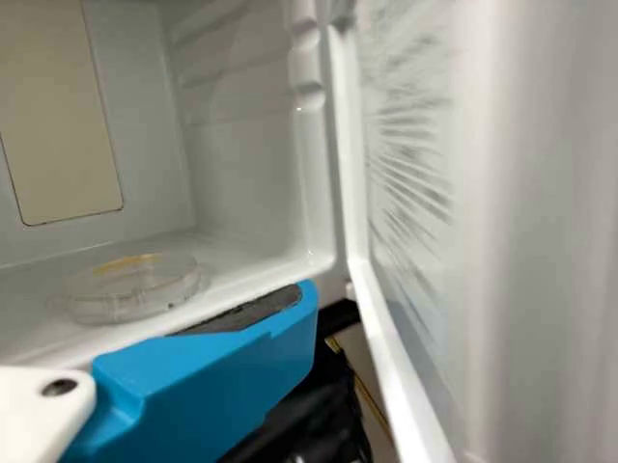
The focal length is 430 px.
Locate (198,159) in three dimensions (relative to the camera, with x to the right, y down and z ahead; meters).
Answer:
(-0.122, -0.079, 0.483)

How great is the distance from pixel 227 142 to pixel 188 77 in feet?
0.30

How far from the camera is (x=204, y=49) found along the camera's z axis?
16.73 inches

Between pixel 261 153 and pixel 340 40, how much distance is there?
0.432 ft

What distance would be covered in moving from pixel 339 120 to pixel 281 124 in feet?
0.23

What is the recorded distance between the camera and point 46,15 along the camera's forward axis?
16.24 inches

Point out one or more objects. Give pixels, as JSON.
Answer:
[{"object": "dish", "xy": [136, 292]}]

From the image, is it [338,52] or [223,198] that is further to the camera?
[223,198]

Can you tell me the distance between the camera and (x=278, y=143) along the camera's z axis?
0.37 metres

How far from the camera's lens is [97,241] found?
0.47 m

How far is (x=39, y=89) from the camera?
419 millimetres

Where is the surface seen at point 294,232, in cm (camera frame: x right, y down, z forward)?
(-1.2, 0.2, 38.1)

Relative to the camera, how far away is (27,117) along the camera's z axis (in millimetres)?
418

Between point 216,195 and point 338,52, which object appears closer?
point 338,52

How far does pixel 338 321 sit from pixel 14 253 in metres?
0.33

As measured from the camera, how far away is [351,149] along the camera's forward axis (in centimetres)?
30.9

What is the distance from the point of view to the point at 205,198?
0.49 m
